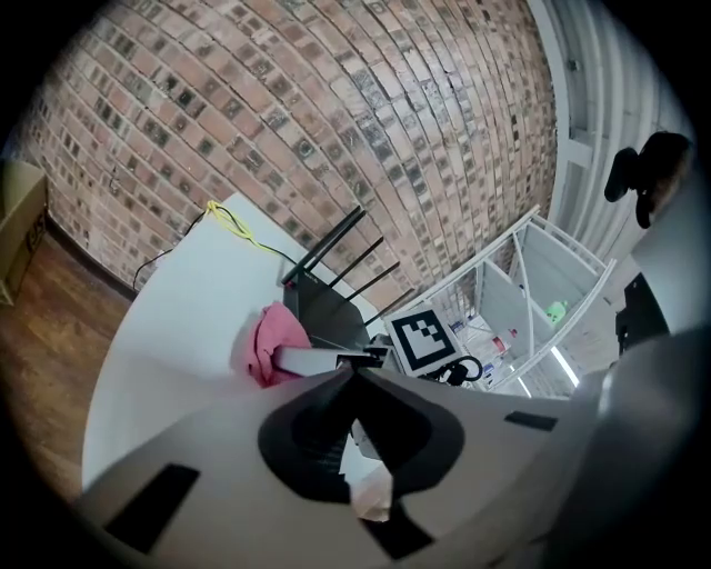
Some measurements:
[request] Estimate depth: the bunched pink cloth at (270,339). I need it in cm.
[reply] 16.8 centimetres
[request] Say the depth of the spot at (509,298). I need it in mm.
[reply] 780 millimetres
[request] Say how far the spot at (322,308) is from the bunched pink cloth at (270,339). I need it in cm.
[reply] 17.1 centimetres
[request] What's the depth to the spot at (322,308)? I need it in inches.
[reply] 13.2 inches
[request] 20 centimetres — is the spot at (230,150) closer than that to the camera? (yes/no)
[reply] no
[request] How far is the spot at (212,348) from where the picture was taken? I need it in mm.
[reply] 150 millimetres
